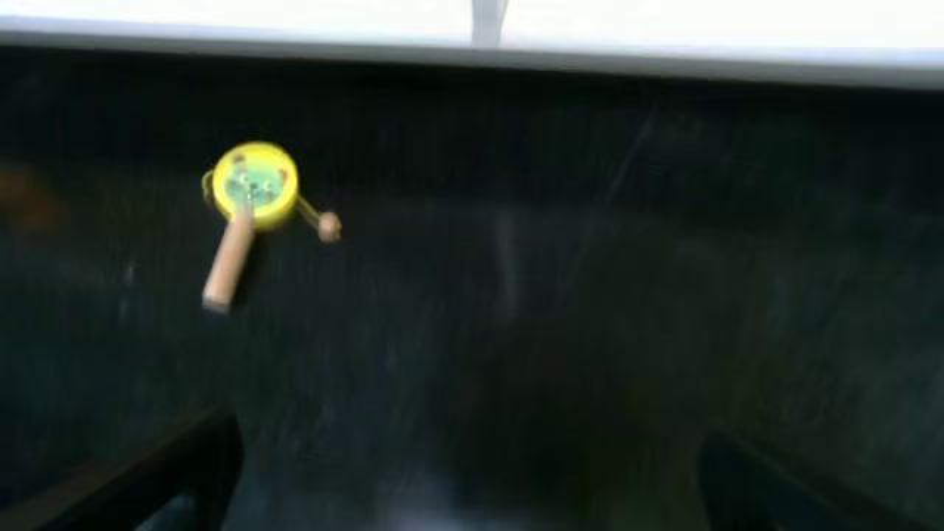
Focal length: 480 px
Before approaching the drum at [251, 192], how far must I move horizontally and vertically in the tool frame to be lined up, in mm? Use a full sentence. To line the gripper up with the drum at [251, 192] in its own frame, it should move 134 millimetres left and 22 millimetres down.
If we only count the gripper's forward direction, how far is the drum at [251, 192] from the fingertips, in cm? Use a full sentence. The along-axis distance from the fingertips to the drum at [251, 192] works out to 20.0 centimetres.
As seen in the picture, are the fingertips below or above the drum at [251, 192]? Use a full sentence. The fingertips appear below the drum at [251, 192] in the picture.
